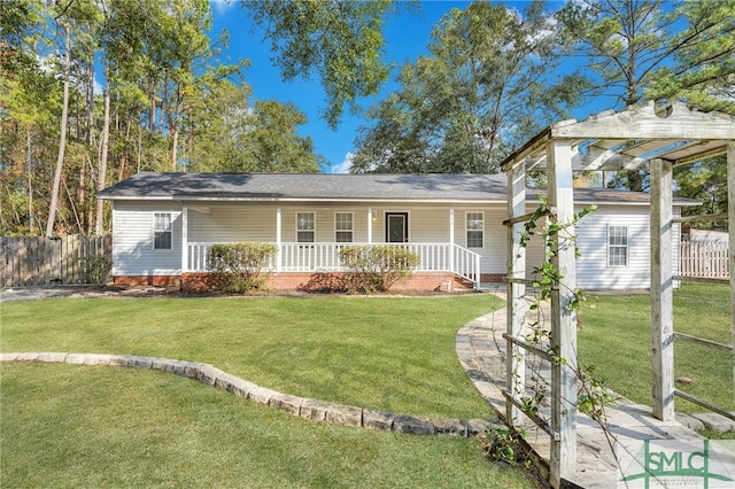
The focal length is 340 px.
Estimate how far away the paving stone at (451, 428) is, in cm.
260.2
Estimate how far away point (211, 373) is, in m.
3.687
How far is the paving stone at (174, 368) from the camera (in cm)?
396.6
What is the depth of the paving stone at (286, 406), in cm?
299.4
